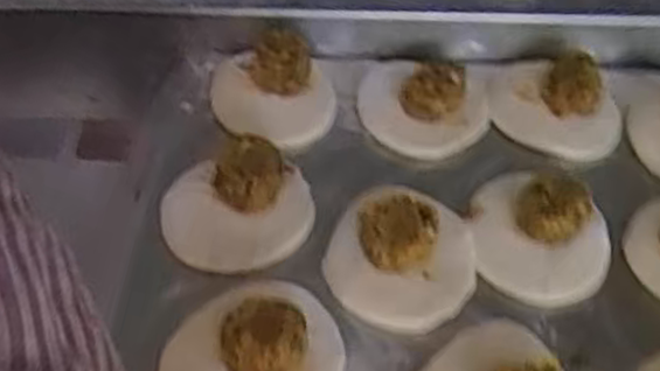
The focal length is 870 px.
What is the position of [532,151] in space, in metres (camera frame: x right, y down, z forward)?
(0.131, -0.022, 0.560)

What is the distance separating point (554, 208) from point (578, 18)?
0.20m

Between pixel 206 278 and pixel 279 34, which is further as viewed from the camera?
pixel 279 34

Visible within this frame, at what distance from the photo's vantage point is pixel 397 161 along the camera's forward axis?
0.55 m

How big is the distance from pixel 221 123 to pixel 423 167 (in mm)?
134

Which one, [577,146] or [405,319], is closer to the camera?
[405,319]

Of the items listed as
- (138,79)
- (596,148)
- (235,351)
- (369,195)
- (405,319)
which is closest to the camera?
(235,351)

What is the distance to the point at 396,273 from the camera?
466mm

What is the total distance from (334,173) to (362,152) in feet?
0.07

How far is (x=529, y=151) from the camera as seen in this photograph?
22.02 inches

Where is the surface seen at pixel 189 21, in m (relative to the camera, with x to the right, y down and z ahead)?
(-0.096, -0.113, 0.605)

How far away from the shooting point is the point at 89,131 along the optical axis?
67.2cm

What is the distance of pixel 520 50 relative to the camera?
0.63m

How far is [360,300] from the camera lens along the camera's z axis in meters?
0.46

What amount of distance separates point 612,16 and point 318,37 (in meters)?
0.21

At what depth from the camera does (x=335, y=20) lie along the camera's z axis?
0.61 m

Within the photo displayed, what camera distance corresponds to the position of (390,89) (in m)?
0.59

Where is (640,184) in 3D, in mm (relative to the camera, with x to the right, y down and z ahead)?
(196, 0, 543)

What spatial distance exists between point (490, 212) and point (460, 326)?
0.08m

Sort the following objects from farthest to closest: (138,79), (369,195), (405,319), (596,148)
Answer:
(138,79) → (596,148) → (369,195) → (405,319)

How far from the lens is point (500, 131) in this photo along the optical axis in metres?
0.57

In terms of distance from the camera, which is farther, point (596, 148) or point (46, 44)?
point (46, 44)

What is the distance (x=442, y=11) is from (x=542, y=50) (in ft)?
0.26
